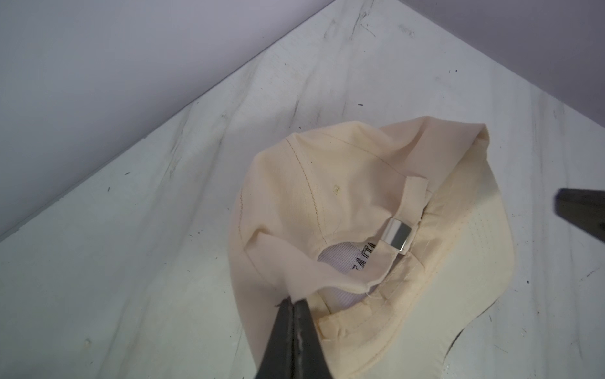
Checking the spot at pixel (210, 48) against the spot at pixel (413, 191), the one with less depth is the spot at pixel (413, 191).
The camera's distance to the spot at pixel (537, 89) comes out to thirty-six centimetres.
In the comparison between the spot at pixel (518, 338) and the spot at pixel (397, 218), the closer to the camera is the spot at pixel (397, 218).
